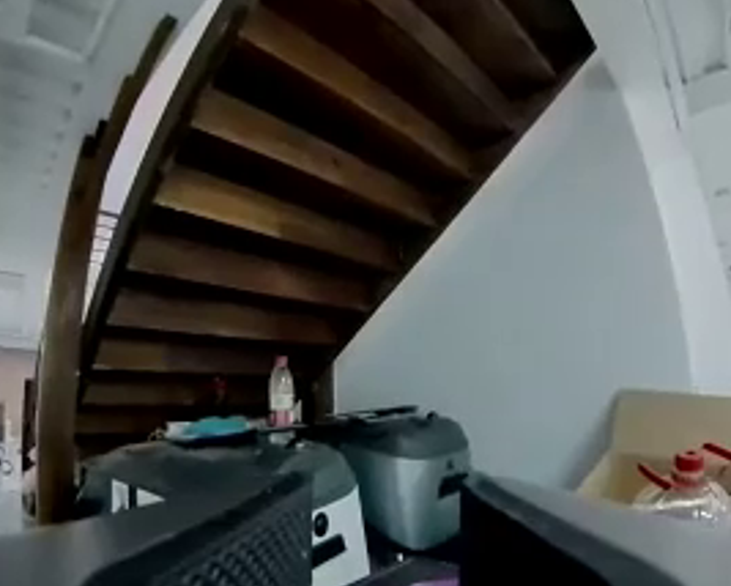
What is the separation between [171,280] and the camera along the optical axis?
1.440 m

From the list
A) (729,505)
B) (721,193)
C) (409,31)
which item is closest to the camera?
(729,505)

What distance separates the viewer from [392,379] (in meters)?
1.976

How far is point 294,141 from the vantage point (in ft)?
4.246

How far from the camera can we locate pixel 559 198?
1542mm

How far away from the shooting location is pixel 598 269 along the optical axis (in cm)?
143.0

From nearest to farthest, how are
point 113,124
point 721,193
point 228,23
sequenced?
1. point 228,23
2. point 113,124
3. point 721,193

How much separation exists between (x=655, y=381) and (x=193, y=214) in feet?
5.454

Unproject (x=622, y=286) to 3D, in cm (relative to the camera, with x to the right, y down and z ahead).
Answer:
(94.6, -2.0, 137.0)

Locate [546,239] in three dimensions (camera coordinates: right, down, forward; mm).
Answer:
(723, -212, 1563)

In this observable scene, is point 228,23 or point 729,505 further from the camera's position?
point 228,23

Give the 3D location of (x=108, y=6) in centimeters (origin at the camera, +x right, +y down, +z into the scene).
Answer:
(-82.0, -89.1, 102.6)

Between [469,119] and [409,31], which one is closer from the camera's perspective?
[409,31]

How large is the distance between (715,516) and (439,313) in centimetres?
132.2

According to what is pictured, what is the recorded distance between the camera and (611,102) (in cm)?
144.1

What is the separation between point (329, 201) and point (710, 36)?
1908 mm

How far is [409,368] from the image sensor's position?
1924 mm

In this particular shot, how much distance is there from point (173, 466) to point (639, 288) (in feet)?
5.039

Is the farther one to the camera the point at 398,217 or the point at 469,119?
the point at 398,217

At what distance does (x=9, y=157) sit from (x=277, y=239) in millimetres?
2012

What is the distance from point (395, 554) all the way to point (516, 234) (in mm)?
1280

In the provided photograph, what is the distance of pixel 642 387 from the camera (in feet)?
4.217

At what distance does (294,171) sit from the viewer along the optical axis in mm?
1329
